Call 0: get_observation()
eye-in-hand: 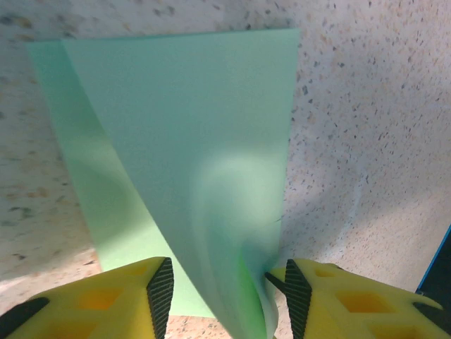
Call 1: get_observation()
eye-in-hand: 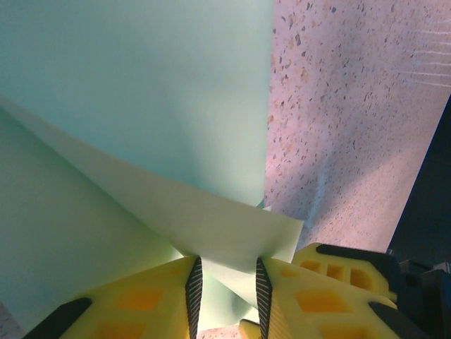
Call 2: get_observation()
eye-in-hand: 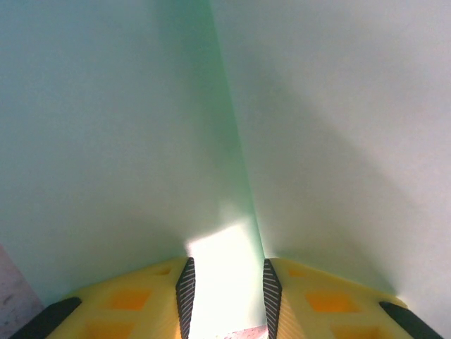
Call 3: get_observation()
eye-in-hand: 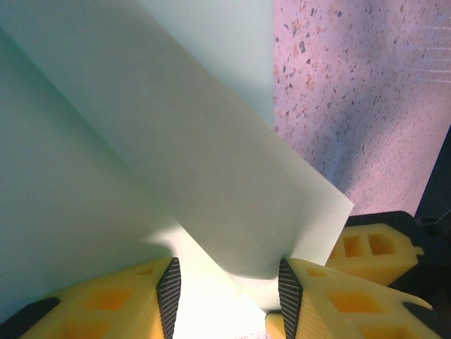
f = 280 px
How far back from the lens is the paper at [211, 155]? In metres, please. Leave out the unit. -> 0.072
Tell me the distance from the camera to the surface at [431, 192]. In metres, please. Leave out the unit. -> 0.565
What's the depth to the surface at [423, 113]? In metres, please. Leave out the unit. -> 0.289
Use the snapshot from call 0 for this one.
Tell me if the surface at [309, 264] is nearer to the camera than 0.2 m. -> Yep
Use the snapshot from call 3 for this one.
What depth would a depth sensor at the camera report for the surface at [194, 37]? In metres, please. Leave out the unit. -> 0.070
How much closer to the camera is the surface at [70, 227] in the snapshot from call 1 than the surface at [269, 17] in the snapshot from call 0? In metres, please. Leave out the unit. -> 0.036
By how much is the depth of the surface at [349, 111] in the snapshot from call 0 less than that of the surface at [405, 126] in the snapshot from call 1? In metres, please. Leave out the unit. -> 0.133
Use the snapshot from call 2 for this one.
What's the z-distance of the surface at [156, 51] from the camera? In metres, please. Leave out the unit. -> 0.062
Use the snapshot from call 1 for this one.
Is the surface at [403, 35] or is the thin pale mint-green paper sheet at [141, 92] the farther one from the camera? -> surface at [403, 35]
